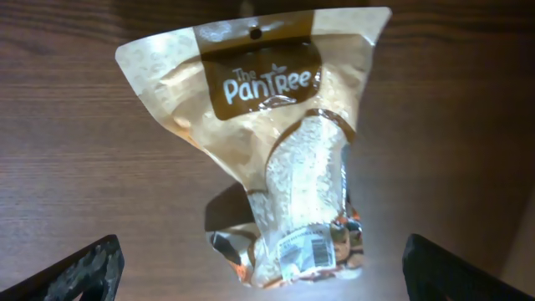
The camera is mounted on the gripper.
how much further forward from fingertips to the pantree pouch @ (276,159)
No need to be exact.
8 cm
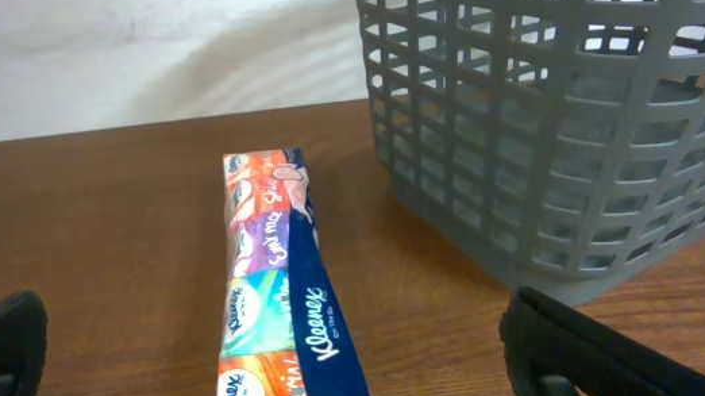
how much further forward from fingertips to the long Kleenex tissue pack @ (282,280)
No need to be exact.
13 cm
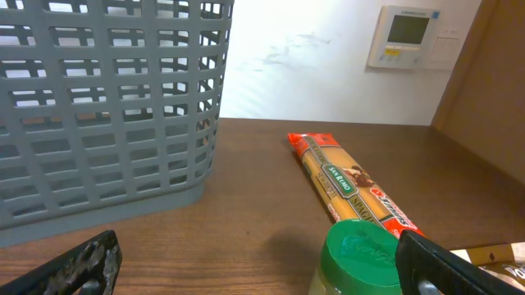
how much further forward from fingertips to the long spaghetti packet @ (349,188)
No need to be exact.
24 cm
